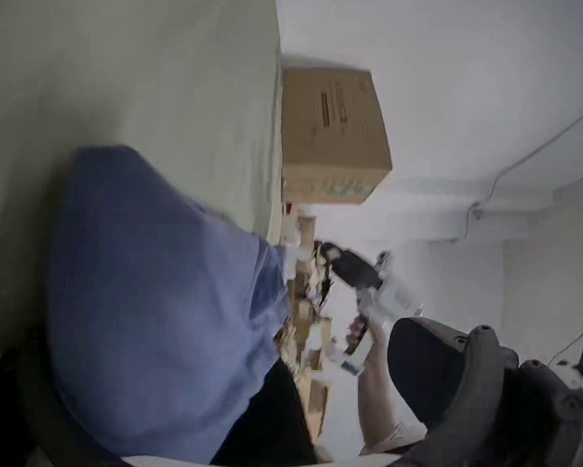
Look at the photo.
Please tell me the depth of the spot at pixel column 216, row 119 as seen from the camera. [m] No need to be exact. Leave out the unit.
0.19
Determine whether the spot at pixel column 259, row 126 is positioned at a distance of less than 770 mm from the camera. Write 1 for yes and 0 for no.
1
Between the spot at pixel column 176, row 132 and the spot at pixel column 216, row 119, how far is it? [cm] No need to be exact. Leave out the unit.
8
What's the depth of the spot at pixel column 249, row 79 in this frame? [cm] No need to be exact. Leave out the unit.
30
